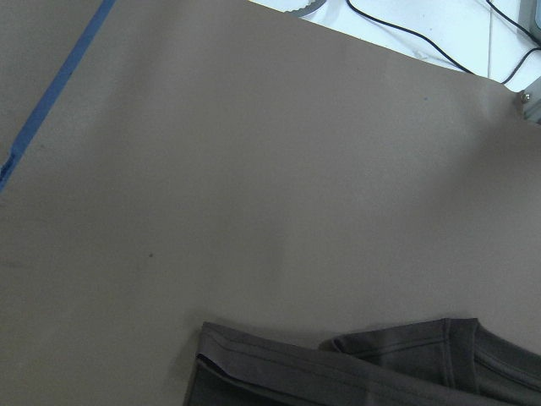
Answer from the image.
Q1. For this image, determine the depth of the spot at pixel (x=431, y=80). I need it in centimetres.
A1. 35.1 cm

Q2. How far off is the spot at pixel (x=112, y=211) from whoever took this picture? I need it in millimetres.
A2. 262 mm

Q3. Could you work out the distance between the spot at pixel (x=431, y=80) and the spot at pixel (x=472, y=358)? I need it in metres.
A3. 0.231 m

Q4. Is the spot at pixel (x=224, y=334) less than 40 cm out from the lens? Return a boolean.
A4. True

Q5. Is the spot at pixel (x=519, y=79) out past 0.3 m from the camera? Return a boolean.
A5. True

